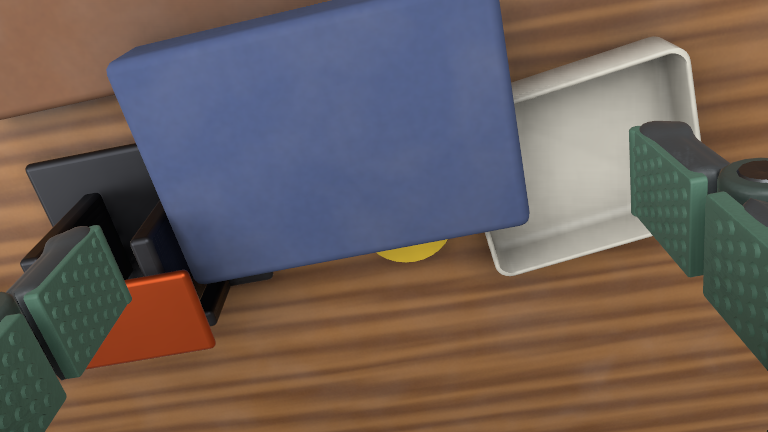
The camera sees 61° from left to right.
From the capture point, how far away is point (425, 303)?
454 millimetres

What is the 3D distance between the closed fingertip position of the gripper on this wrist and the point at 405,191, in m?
0.163

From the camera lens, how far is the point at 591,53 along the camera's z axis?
0.376m

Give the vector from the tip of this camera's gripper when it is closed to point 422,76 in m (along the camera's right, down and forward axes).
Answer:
(0.023, -0.066, 0.134)

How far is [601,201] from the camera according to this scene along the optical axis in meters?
0.416

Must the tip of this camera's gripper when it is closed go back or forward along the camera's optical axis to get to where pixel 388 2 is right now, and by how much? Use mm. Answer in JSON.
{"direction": "forward", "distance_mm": 120}

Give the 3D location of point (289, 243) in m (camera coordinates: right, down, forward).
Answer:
(-0.051, 0.015, 0.350)

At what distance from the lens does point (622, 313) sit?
1.503 feet

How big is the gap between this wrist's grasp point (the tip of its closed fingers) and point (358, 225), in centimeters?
17.2

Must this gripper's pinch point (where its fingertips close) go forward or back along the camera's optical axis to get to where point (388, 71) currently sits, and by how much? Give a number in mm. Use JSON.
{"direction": "forward", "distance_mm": 133}

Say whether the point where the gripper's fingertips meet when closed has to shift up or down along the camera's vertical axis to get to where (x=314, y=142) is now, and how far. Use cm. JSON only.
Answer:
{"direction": "up", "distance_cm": 3.7}

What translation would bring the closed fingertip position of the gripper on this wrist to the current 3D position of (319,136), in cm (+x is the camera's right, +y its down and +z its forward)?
(-2.7, -4.0, 14.9)

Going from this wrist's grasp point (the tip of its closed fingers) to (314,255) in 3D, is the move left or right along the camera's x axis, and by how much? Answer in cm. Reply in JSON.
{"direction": "left", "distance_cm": 3.3}

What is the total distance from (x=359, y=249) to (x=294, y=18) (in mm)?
124

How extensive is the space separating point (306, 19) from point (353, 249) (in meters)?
0.122

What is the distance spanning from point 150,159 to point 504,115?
0.179 m

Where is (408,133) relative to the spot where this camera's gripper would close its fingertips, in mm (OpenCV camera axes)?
(17, -41, 147)

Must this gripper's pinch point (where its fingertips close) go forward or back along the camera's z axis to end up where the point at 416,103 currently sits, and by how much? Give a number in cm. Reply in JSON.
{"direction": "forward", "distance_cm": 14.0}

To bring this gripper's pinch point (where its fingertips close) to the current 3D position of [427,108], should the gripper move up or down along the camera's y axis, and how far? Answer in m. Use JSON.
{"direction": "up", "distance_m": 0.052}

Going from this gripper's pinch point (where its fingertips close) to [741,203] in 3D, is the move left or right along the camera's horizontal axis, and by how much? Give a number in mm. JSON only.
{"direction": "right", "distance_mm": 73}
